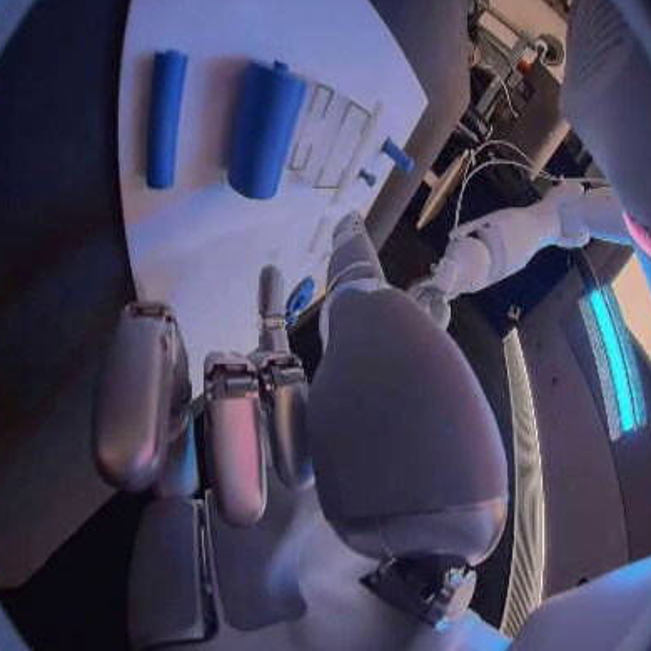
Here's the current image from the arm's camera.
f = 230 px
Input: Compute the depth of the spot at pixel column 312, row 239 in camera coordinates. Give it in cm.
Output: Roughly 28.3 cm.
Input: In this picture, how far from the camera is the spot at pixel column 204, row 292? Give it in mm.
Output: 173 mm or so.
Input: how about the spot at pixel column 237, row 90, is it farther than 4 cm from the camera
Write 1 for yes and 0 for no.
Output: 1
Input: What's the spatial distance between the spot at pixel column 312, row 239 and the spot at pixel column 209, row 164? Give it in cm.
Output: About 18.4 cm apart.
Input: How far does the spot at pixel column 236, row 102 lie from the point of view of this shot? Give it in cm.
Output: About 9.4 cm.
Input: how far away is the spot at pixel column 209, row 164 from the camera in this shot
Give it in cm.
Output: Around 10.7 cm.
